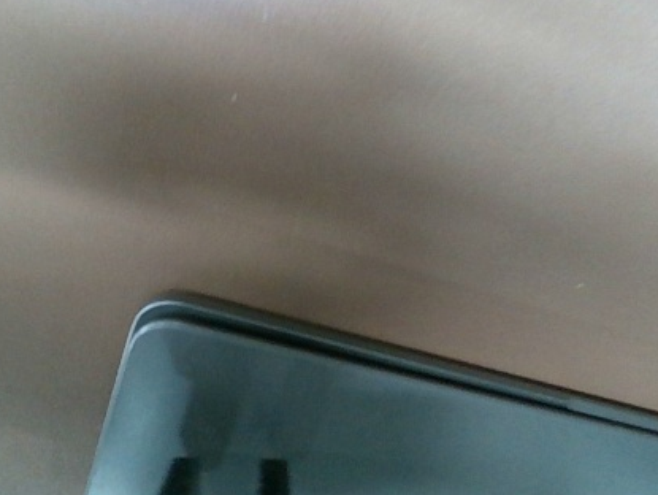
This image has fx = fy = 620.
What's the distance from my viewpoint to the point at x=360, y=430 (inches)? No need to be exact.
7

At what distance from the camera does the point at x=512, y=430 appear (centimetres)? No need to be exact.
18

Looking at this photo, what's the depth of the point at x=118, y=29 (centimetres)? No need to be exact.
13

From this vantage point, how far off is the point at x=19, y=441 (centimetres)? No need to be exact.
16

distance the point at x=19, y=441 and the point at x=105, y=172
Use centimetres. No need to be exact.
8

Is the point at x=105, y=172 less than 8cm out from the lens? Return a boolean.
False

